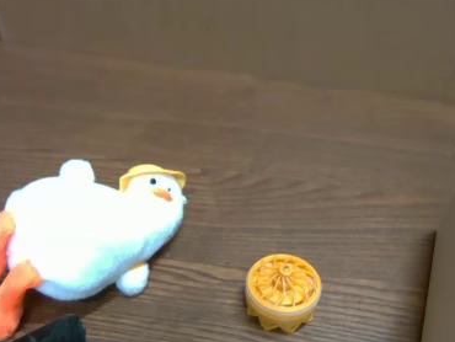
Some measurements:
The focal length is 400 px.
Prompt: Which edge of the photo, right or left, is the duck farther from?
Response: right

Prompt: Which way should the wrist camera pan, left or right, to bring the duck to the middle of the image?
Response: left

